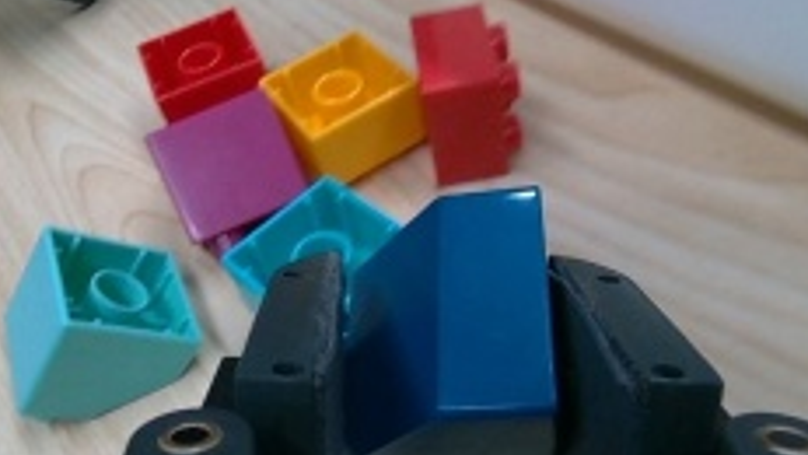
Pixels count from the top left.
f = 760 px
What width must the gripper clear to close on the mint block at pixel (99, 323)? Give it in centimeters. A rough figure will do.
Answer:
4
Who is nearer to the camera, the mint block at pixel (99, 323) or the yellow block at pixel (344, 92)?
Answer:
mint block
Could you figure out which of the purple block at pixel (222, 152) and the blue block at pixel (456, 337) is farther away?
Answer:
purple block
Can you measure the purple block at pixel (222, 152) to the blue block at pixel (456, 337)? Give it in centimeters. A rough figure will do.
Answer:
11
